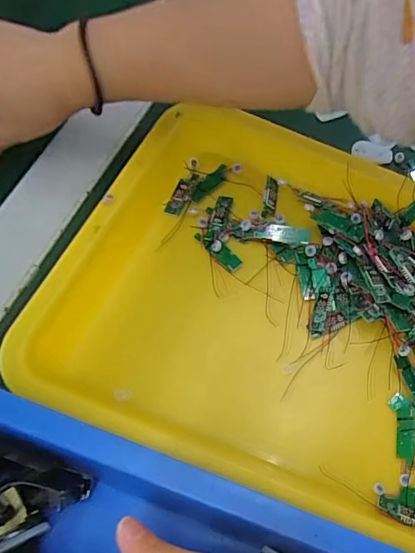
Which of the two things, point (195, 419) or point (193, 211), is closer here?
point (195, 419)

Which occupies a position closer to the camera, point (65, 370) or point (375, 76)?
point (375, 76)

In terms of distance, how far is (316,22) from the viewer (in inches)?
10.11

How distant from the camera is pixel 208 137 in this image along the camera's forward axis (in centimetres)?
39.3

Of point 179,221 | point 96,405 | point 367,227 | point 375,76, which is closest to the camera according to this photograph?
point 375,76

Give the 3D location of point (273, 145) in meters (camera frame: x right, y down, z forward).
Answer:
(0.058, -0.100, 0.375)

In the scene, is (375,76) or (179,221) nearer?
(375,76)

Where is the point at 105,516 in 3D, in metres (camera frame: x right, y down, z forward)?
(-0.060, 0.147, 0.260)

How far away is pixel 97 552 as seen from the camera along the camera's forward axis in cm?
25.1

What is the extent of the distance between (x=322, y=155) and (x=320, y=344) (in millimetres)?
154

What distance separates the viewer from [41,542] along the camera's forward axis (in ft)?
0.85

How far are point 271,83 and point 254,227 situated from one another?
0.10 m

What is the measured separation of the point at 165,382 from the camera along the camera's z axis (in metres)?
0.31

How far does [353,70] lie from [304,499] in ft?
0.80

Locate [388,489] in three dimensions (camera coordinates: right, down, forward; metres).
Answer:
(0.116, 0.139, 0.245)

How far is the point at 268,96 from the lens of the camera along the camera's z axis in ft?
1.04

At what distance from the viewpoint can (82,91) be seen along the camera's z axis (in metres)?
0.35

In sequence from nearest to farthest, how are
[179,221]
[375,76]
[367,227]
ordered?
[375,76], [367,227], [179,221]

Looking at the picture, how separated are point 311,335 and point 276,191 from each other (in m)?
0.13

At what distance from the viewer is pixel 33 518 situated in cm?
25.5

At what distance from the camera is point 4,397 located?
0.888 ft

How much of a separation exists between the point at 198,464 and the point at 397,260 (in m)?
0.20

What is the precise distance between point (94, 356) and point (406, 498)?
22.6cm
